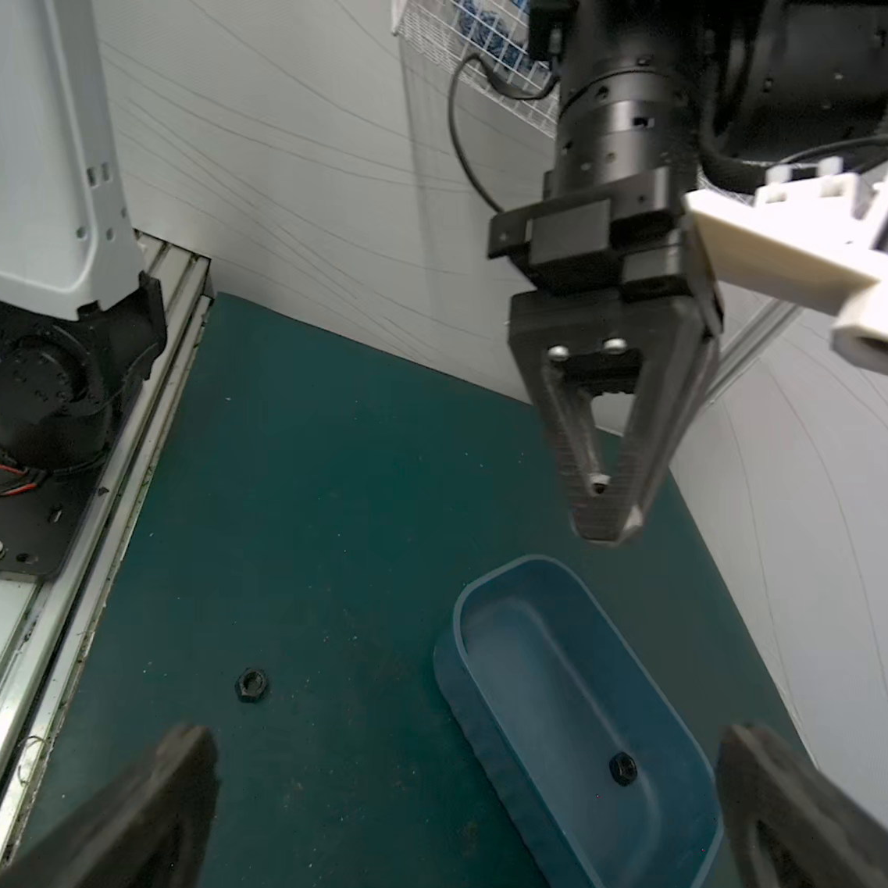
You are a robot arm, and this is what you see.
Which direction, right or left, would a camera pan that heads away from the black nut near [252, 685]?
right
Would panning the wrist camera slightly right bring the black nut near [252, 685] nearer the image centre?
no
